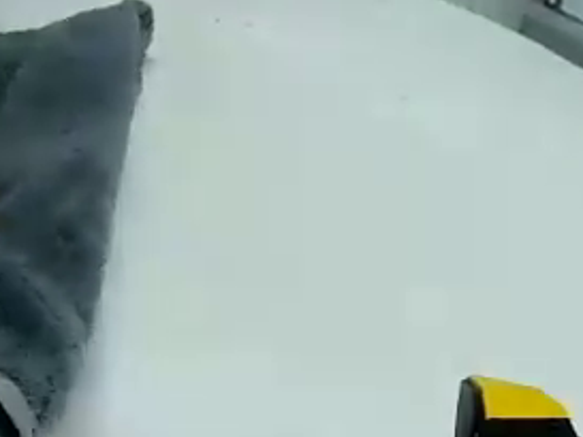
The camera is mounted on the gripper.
- Find the real distance, not the image one, between the spot at (182,24) and the spot at (447,282). Answer in a sentence.
- The straight-line distance between the spot at (182,24) and the spot at (447,282) is 0.384m.
- Is the spot at (13,3) less than 1m out from the lens?
- Yes
- From where this photo was taken, how far away is the spot at (462,344)? Answer in a sentence.
- From where the picture was taken, the spot at (462,344) is about 0.217m away.
